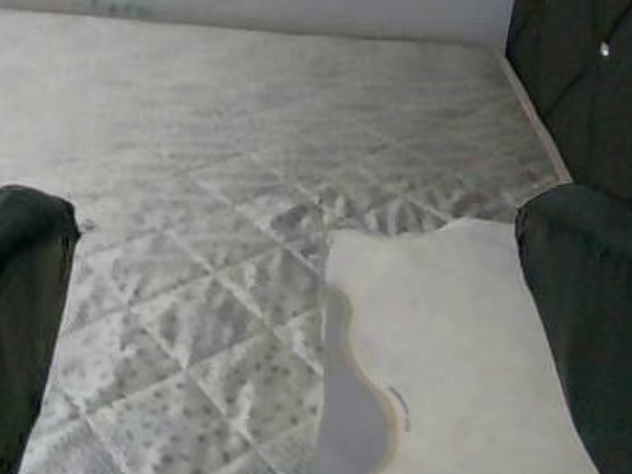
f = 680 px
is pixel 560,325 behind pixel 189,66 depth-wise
No
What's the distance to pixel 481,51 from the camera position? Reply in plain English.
Roughly 124.1 cm.
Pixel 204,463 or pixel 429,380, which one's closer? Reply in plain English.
Pixel 429,380.
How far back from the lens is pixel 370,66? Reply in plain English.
116.5 cm, roughly.
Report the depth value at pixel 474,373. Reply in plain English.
Depth: 43.3 cm.
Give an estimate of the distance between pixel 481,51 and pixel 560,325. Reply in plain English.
That's roughly 122.3 cm.
